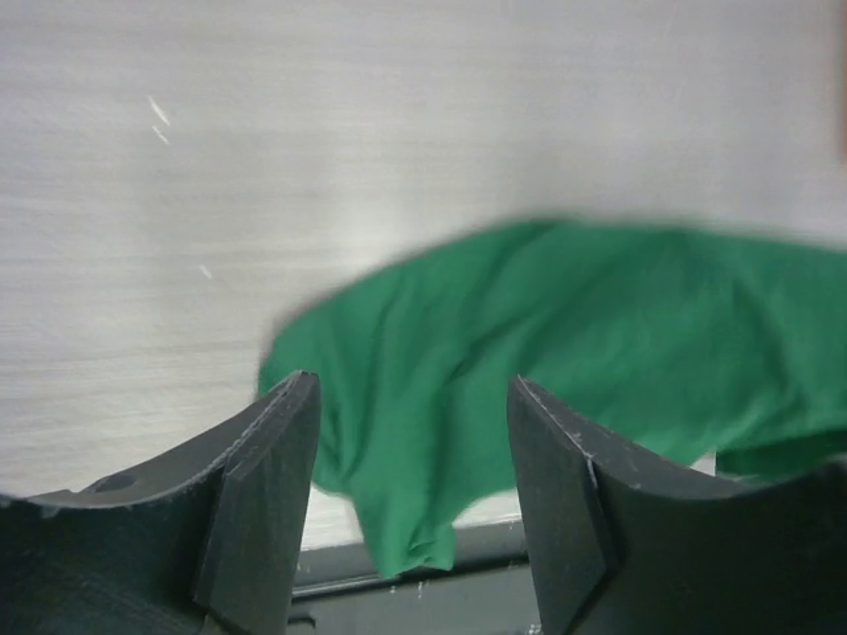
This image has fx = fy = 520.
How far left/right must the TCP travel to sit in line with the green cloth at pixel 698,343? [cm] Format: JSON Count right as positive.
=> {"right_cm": 24.1}
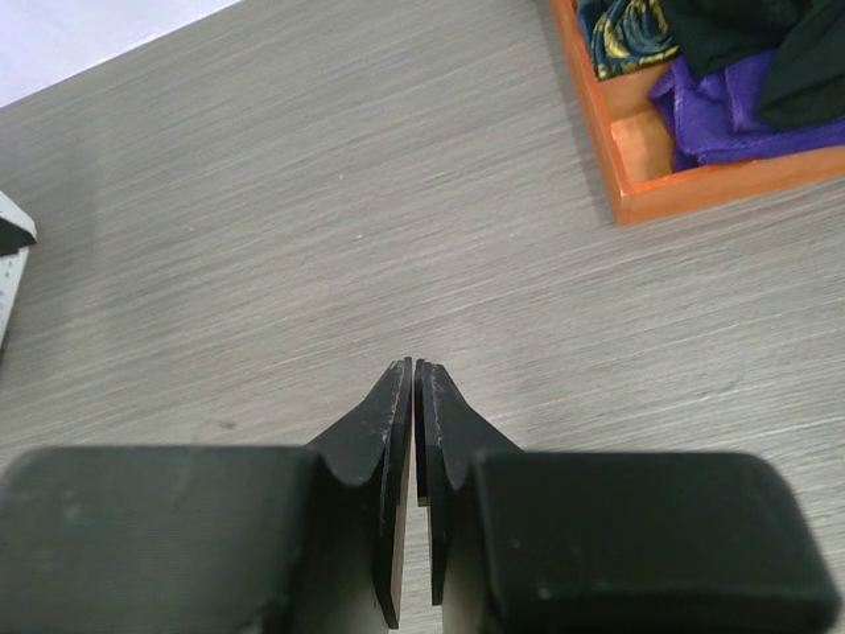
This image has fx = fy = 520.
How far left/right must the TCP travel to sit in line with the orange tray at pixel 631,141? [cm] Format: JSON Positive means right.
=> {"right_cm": 15.6}
